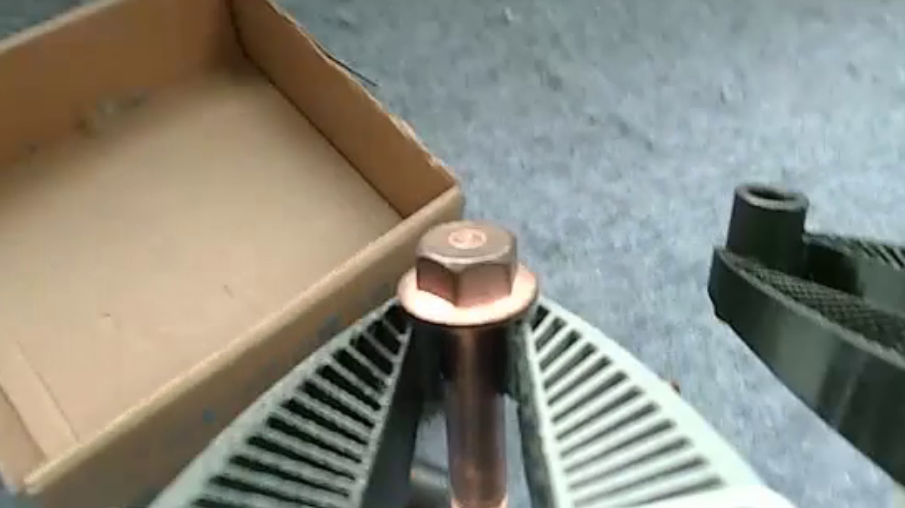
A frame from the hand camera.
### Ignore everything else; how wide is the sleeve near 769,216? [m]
0.019 meters

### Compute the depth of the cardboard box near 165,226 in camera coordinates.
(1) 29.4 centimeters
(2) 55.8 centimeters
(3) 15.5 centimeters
1

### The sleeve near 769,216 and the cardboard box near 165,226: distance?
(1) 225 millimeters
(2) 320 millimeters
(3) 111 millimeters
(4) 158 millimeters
1

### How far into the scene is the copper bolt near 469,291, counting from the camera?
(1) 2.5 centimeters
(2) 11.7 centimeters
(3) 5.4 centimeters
2

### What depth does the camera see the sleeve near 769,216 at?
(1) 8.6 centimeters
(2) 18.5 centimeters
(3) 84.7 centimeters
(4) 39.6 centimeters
2

